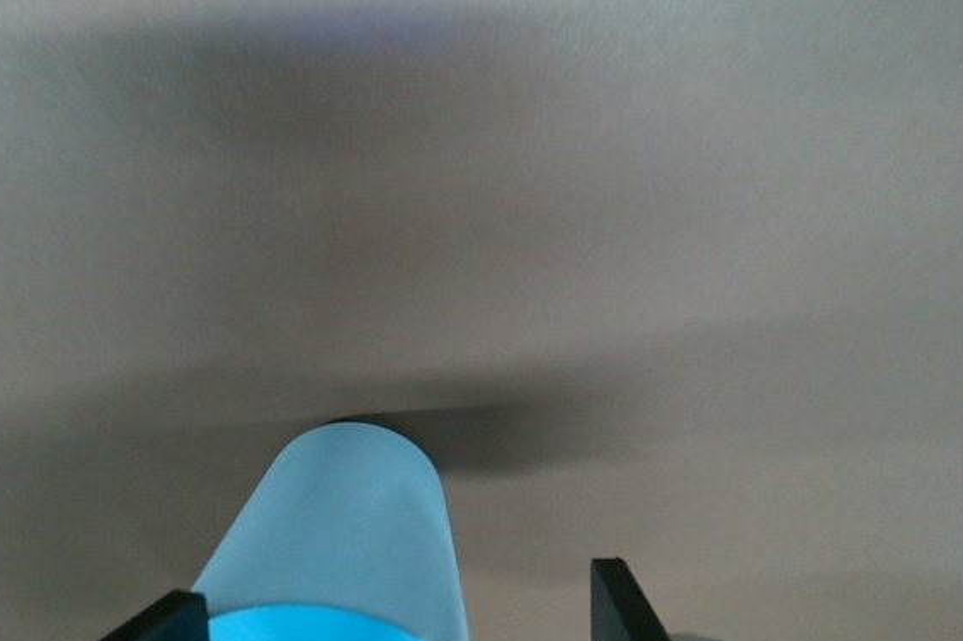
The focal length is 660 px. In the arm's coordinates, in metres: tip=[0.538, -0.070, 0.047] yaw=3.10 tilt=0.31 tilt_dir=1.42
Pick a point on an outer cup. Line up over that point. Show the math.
Outer cup: pixel (330, 585)
Going straight down, the gripper lands at: (399, 568)
Error right in the image ≈ -0.012 m
Error up in the image ≈ 0.019 m (as if seen from straight overhead; perspective puts the point's pixel below the landing spot)
Image right, in the arm's axes = (cos(yaw), sin(yaw)) = (cos(3.10), sin(3.10)) = (-0.999, 0.042)
Image up, in the arm's axes = (-sin(yaw), cos(yaw)) = (-0.042, -0.999)
Move = error right × image right + error up × image up = -0.012 × (-0.999, 0.042) + 0.019 × (-0.042, -0.999) = (0.011, -0.019) m
Goal = tip + move = (0.538, -0.070) + (0.011, -0.019) = (0.549, -0.089) m
Distance to move = √(0.011² + (-0.019)²) = 0.022 m
Lined up before moving (within 0.02 m)? 0.022 ≥ 0.02, so no
